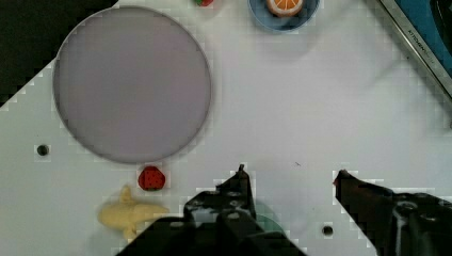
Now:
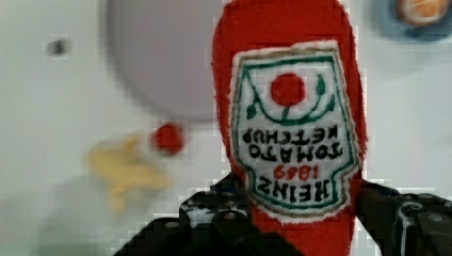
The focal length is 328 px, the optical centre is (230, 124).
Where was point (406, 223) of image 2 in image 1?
on the gripper
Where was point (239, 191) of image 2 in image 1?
on the gripper
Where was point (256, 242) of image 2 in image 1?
on the gripper
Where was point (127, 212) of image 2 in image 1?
hidden
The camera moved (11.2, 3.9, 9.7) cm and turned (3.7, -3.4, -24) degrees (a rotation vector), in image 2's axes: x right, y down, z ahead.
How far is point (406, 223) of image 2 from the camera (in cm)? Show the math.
Match in image 1: it moves with the camera, so can't triangulate
Depth: about 11.5 cm
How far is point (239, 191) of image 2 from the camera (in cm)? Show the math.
Match in image 1: it moves with the camera, so can't triangulate
Depth: about 13.3 cm
